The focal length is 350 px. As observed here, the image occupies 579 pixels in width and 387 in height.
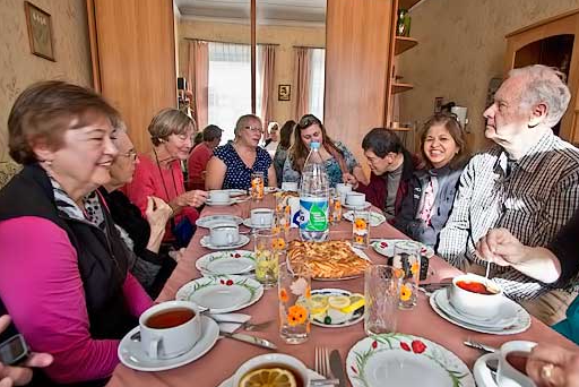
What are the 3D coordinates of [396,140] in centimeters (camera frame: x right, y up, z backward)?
(77, 37, -247)

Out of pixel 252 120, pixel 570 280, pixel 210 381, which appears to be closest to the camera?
pixel 210 381

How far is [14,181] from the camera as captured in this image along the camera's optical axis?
2.92 ft

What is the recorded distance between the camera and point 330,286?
3.13 feet

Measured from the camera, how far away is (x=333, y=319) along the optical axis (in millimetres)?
770

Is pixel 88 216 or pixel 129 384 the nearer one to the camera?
pixel 129 384

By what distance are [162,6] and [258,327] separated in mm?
3339

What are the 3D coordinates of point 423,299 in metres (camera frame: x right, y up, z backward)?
(0.35, -0.27, -0.87)

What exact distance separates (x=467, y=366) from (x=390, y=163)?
1993 mm

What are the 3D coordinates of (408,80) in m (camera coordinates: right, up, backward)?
(1.97, 1.84, -5.71)

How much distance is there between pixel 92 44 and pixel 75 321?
121 inches

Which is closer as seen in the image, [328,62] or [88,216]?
[88,216]

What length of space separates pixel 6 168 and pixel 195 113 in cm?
386

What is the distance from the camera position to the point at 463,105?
4.14 m

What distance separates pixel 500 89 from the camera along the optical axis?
5.13 ft

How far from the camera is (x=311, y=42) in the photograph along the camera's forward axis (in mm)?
5039

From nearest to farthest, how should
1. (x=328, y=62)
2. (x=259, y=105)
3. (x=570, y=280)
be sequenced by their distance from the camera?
(x=570, y=280)
(x=328, y=62)
(x=259, y=105)

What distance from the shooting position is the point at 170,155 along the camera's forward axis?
230cm

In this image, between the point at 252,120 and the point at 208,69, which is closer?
the point at 252,120

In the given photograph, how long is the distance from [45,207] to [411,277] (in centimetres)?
90

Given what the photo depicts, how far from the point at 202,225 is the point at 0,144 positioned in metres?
1.26

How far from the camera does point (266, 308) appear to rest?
852 millimetres

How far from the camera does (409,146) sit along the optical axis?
214 inches
